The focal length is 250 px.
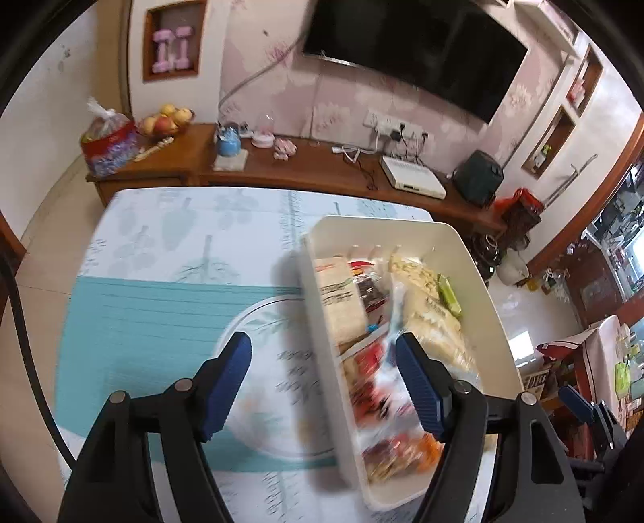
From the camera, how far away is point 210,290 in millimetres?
301

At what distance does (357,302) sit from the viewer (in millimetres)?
291

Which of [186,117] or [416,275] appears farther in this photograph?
[186,117]

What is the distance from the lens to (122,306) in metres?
0.25

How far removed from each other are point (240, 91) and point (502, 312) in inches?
79.39

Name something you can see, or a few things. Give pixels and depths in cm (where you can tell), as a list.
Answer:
- red bag (109, 145)
- white plastic bin (387, 225): 32.6 cm
- white box (413, 183): 108.2 cm
- table (161, 302): 27.4 cm
- wooden sideboard (322, 169): 102.5 cm
- beige cracker packet (340, 306): 28.8 cm

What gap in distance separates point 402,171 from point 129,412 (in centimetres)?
128.7

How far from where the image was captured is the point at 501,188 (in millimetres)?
1355

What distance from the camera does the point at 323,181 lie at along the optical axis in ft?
3.21

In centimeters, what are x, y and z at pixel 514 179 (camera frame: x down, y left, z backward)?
(-66.8, -138.9, -126.9)

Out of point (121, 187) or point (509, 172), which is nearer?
point (121, 187)

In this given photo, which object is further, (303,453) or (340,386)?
(303,453)

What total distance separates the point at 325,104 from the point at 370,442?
1.28 metres

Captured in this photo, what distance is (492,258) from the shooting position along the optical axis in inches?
44.81

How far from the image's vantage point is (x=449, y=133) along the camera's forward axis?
1134mm

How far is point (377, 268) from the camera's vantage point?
36.8 centimetres

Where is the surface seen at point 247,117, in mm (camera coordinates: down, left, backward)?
(-776, 362, -1023)

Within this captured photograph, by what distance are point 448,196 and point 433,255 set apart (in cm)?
105.9
